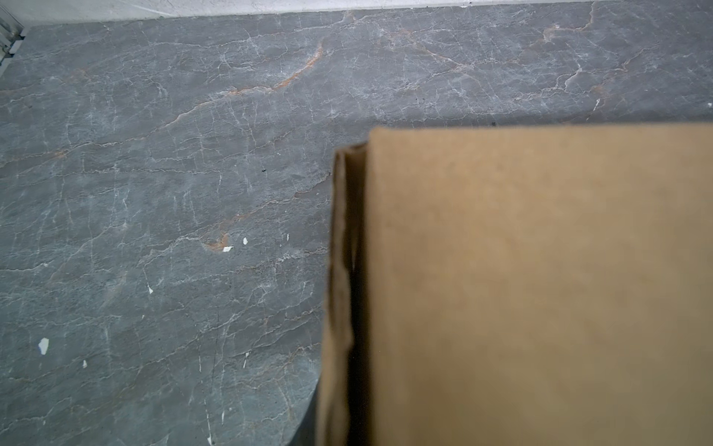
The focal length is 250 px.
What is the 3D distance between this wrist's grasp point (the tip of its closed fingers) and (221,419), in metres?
0.125

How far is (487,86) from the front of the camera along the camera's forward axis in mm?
257

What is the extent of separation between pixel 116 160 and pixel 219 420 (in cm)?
22.2

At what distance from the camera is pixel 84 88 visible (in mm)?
257

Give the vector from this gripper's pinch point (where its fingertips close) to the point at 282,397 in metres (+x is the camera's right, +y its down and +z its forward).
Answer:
(-0.046, 0.060, 0.066)

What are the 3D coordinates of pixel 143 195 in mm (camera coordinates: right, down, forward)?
(-181, -13, 212)

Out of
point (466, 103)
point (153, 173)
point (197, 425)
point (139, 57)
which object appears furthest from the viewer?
point (139, 57)

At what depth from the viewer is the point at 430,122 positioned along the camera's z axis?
9.45 inches

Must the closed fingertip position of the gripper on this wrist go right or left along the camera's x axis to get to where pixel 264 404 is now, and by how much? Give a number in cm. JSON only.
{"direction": "left", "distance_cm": 5.7}

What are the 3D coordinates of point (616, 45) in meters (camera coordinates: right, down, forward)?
(0.294, -0.175, 0.281)

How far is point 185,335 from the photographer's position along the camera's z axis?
17.3 centimetres

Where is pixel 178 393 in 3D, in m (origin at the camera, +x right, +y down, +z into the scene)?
(-0.115, 0.109, 0.161)

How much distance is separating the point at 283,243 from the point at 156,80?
0.735 feet

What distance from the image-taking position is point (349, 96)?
0.251 metres

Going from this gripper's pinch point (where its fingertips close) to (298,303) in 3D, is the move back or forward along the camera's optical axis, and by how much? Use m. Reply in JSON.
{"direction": "forward", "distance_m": 0.086}

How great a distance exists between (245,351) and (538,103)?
32.9 cm

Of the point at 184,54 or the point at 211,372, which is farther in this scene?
the point at 184,54

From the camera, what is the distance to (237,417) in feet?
0.512

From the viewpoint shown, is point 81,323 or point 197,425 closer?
point 197,425

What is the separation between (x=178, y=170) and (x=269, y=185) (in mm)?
84

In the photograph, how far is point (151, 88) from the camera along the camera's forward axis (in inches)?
10.13

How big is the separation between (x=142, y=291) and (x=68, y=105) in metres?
0.212

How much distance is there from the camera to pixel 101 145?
0.231 metres

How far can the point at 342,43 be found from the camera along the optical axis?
0.279 m

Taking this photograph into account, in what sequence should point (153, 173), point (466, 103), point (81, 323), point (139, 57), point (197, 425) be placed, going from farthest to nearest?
point (139, 57)
point (466, 103)
point (153, 173)
point (81, 323)
point (197, 425)

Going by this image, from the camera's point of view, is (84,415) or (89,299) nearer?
(84,415)

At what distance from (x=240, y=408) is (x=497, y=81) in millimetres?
343
